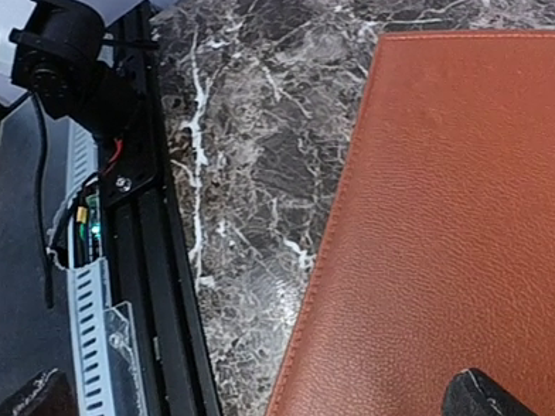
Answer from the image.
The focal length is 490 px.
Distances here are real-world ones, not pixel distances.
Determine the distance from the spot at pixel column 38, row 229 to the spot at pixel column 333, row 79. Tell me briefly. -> Roughly 33.2 cm.
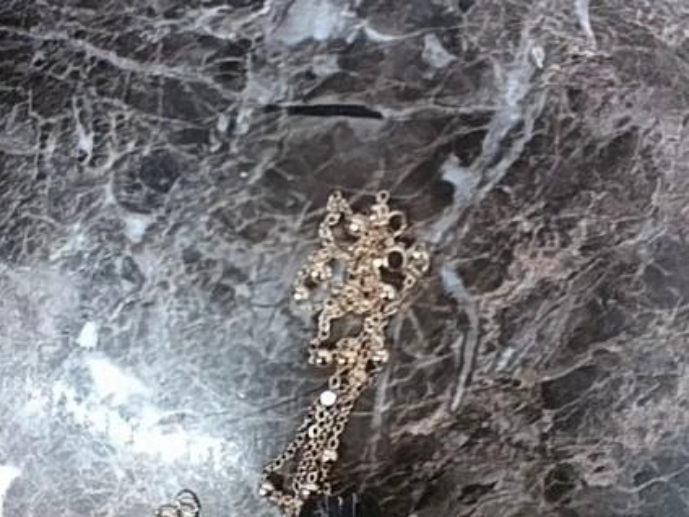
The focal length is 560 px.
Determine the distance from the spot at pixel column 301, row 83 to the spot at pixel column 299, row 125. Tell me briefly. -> Roughly 0.8 cm.
